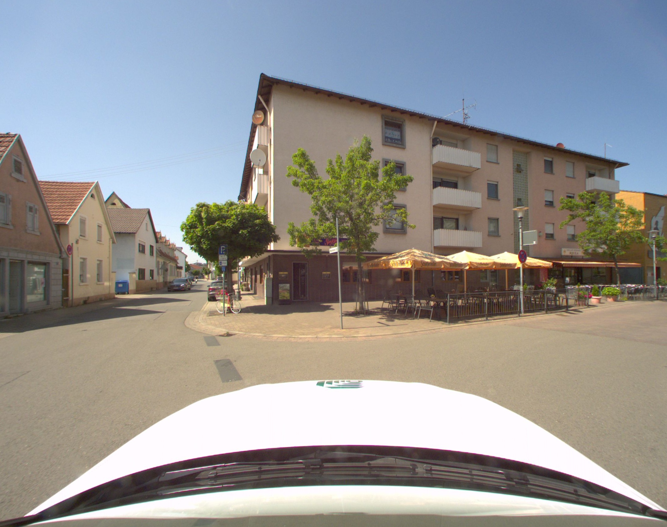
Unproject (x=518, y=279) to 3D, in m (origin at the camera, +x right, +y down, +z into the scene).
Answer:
(15.05, 1.27, 22.94)

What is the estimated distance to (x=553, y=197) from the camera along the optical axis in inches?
963

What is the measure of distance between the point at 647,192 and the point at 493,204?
22103 millimetres

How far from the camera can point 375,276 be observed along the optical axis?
17.9m

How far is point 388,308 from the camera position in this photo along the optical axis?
12.5 metres

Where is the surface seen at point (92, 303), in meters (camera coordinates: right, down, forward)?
(-15.46, 2.55, 18.27)

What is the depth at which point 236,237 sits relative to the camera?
39.6 ft

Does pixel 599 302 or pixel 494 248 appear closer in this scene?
pixel 599 302

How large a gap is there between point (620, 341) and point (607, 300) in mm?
13929

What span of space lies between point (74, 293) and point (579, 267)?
38563 mm

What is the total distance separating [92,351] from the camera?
21.0 ft

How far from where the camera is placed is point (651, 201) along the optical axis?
29877mm

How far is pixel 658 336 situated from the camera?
7.26 meters

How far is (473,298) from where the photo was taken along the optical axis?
1040 cm

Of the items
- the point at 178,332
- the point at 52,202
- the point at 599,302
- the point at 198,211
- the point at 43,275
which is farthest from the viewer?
the point at 52,202

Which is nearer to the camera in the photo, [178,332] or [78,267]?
[178,332]

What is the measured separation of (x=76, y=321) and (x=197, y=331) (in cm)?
622

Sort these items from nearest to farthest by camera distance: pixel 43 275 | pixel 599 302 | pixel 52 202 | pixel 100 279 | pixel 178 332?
1. pixel 178 332
2. pixel 43 275
3. pixel 599 302
4. pixel 52 202
5. pixel 100 279

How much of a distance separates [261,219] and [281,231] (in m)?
3.20

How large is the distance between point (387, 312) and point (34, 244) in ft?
53.6

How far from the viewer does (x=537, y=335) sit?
7501 millimetres

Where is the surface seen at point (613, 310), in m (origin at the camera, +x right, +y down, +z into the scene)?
(13.09, 2.16, 13.13)

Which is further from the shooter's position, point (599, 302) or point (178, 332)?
point (599, 302)
